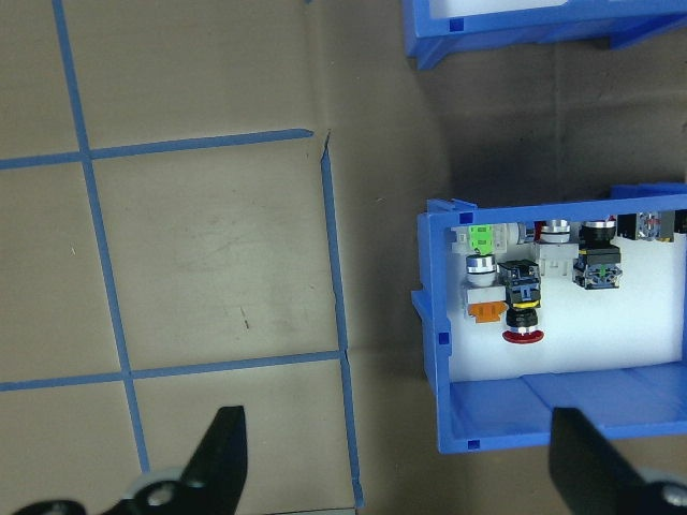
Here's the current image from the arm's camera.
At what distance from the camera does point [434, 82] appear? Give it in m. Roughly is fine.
Estimated at 0.49 m.
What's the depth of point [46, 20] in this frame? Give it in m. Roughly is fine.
Roughly 0.48 m from the viewpoint.
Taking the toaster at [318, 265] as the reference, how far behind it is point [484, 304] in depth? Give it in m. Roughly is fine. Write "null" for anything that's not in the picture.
null
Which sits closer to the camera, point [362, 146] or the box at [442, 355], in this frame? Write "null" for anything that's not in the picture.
The closer one is the box at [442, 355].
